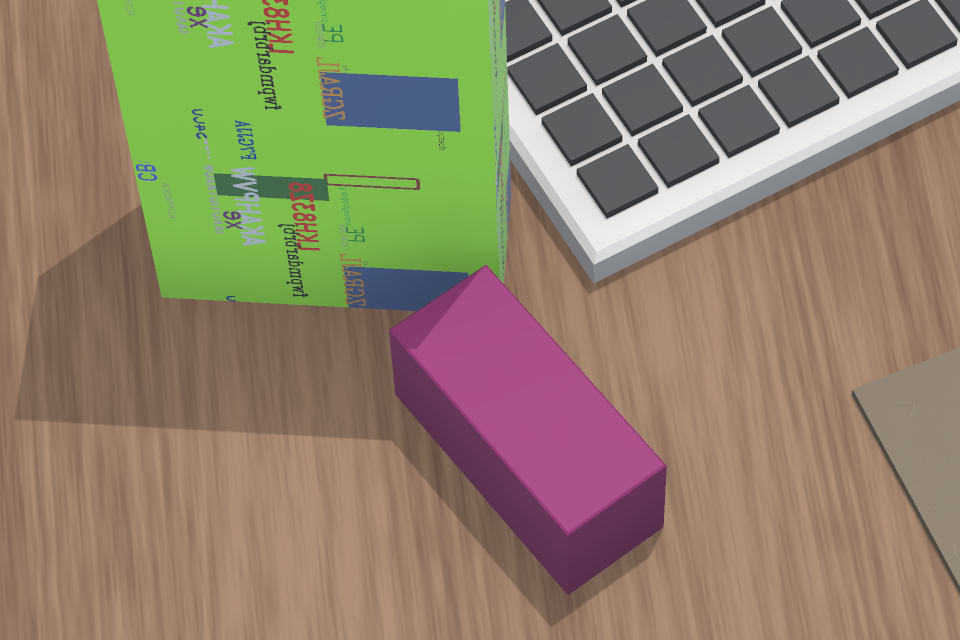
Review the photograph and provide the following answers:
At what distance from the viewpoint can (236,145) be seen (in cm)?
81.7

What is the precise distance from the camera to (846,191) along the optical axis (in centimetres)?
89.8

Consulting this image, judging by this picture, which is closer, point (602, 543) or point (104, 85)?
point (602, 543)

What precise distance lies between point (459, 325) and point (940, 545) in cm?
13.5

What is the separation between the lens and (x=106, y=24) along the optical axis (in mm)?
775

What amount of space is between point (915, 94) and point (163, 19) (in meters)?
0.230

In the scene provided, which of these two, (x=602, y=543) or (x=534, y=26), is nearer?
(x=602, y=543)

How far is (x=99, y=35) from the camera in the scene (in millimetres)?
930

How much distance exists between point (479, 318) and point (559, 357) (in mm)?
23

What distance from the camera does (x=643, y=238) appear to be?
878 mm

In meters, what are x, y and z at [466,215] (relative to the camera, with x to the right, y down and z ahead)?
(-0.003, -0.027, 0.837)

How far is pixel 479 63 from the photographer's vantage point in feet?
2.549

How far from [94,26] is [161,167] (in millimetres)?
116

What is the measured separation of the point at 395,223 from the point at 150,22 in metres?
0.101

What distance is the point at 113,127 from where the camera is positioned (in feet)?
3.001

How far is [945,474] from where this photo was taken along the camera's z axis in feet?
2.794

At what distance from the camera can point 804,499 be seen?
853mm

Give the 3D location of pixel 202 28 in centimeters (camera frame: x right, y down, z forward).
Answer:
(-6.5, -6.8, 77.3)

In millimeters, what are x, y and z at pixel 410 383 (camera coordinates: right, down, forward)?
(-18, 16, 851)

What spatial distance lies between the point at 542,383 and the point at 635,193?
0.245ft
